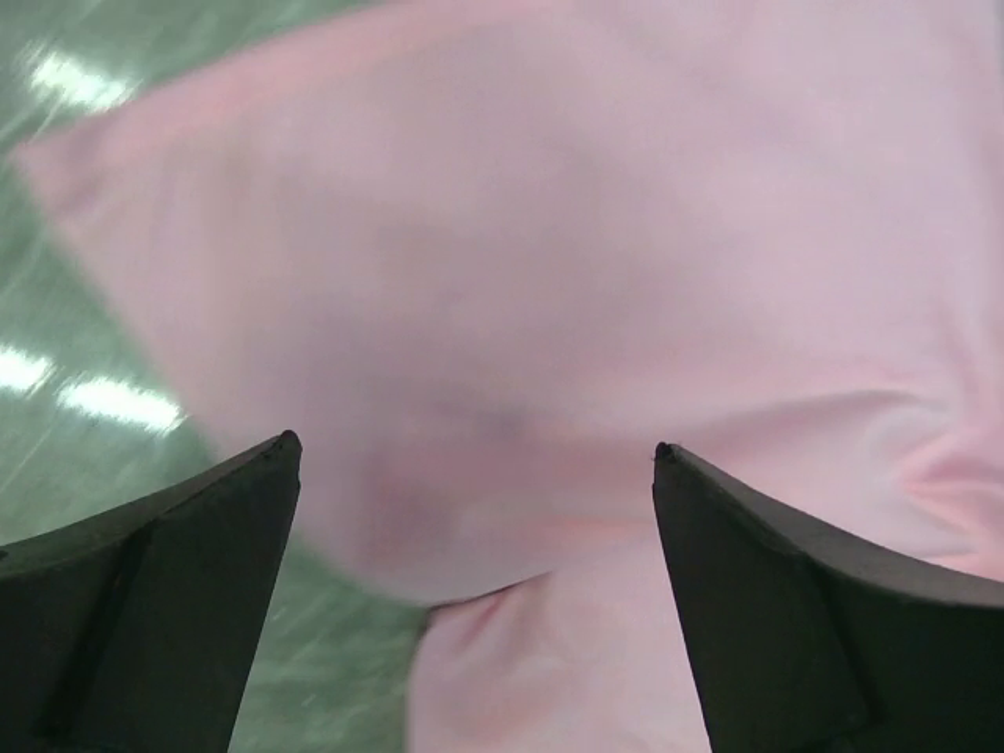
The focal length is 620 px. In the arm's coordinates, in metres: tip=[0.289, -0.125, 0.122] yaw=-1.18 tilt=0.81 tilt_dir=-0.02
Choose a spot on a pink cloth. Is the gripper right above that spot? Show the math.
Pink cloth: at (493, 247)
Spot straight below the gripper: (383, 383)
Offset right in the picture ~ 0.047 m
Offset up in the picture ~ 0.055 m
Picture right, in the arm's axes = (cos(yaw), sin(yaw)) = (cos(-1.18), sin(-1.18)) = (0.381, -0.925)
Picture up, in the arm's axes = (-sin(yaw), cos(yaw)) = (0.925, 0.381)
Move = offset right * picture right + offset up * picture up = 0.047 * (0.381, -0.925) + 0.055 * (0.925, 0.381) = (0.069, -0.023) m
New position = tip + move = (0.289, -0.125) + (0.069, -0.023) = (0.358, -0.148) m
Length of the move = sqrt(0.069**2 + (-0.023)**2) = 0.073 m
Lined up (within 0.02 m)? 0.073 >= 0.02, so no
